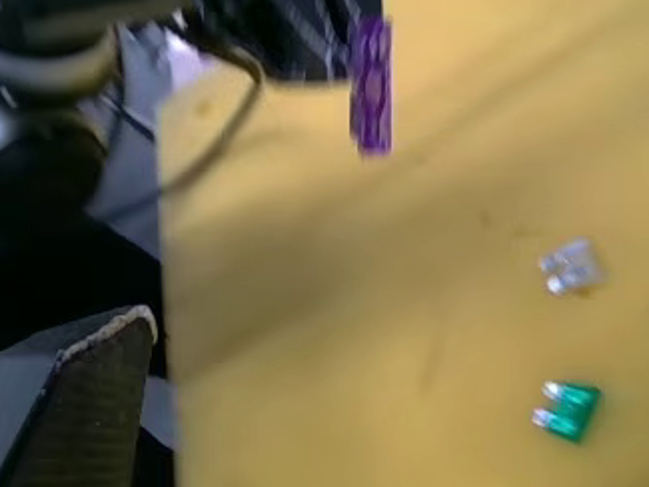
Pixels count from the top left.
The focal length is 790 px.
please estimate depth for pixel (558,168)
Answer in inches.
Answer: 12.8
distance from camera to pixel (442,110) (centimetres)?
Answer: 38.8
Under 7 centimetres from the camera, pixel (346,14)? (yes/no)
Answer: no
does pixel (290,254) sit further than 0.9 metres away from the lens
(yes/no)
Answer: no
